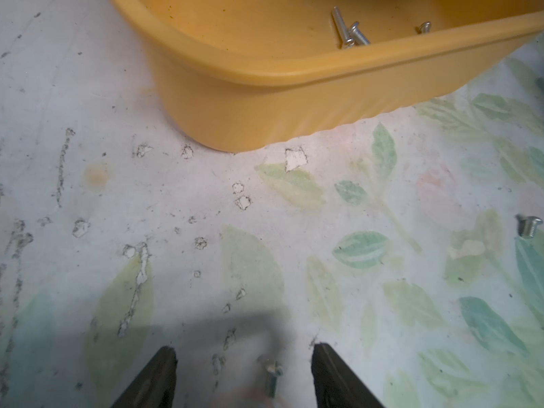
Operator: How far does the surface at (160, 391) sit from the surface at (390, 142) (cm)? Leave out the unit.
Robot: 17.6
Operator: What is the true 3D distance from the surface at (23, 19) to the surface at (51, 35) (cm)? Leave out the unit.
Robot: 1.8
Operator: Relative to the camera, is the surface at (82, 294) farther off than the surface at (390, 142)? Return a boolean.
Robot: False
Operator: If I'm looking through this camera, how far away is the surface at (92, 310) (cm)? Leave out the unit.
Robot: 9.1
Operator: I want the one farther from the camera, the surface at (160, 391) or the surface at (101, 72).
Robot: surface at (101, 72)
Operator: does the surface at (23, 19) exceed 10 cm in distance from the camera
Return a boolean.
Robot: True
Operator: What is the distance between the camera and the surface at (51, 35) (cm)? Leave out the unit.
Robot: 12.3
